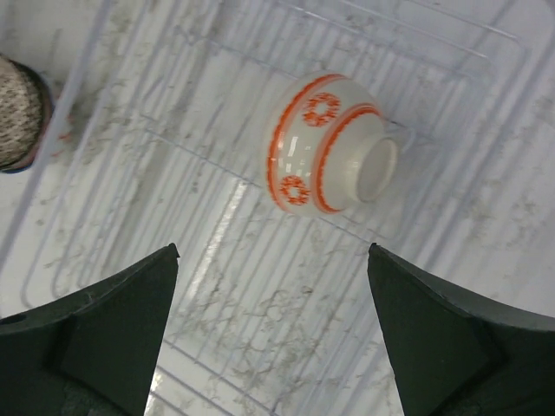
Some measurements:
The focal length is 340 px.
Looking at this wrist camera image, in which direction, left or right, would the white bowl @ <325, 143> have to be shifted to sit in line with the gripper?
left

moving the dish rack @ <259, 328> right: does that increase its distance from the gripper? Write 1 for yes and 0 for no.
0

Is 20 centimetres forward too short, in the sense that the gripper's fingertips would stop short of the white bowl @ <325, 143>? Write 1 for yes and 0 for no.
0

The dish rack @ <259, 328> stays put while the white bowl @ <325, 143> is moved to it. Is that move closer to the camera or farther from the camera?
farther

